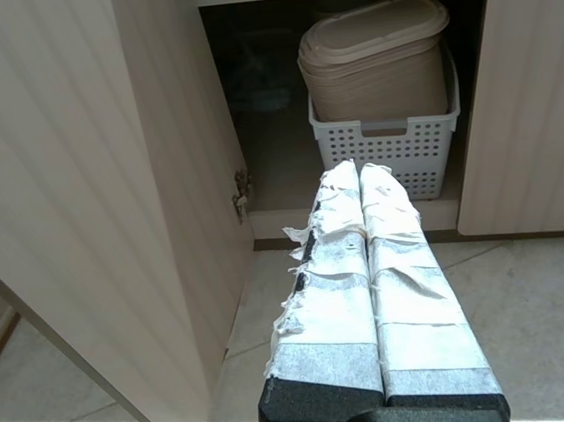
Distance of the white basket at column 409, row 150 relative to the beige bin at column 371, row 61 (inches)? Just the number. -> 7.0
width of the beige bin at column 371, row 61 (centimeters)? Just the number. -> 23.3
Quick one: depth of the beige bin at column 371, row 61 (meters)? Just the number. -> 0.724
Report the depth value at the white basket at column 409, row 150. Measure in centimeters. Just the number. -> 82.2
